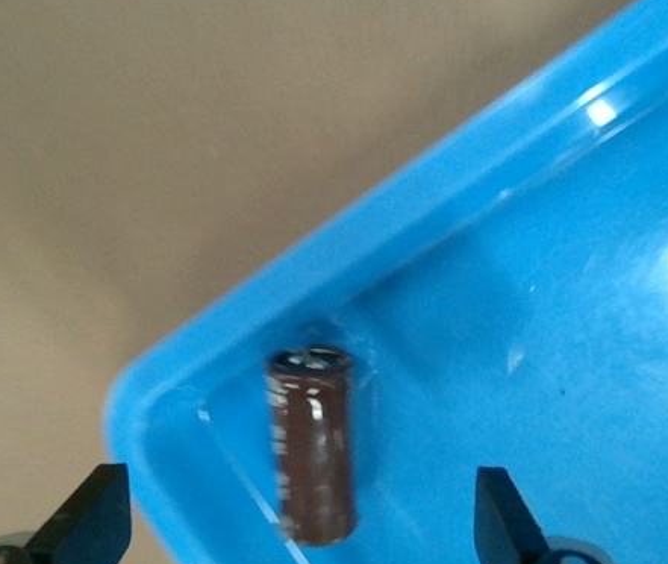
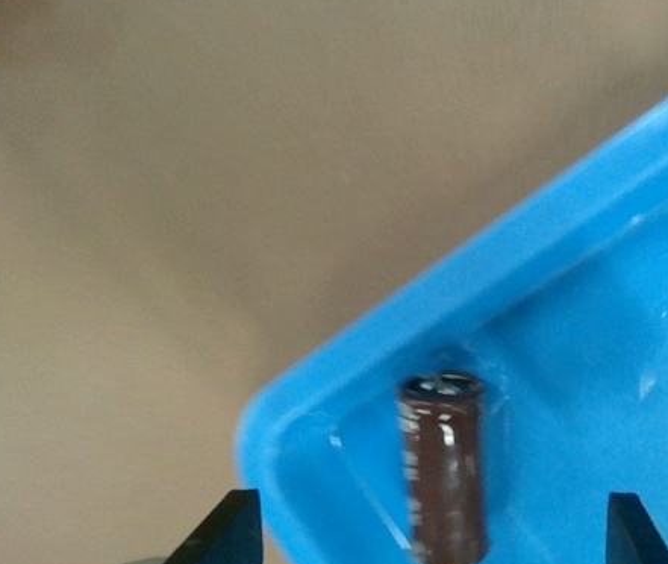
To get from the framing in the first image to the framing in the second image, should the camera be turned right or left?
Left.
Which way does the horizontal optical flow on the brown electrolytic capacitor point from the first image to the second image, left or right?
Right.
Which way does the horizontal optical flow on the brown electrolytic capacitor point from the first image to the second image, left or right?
Right.
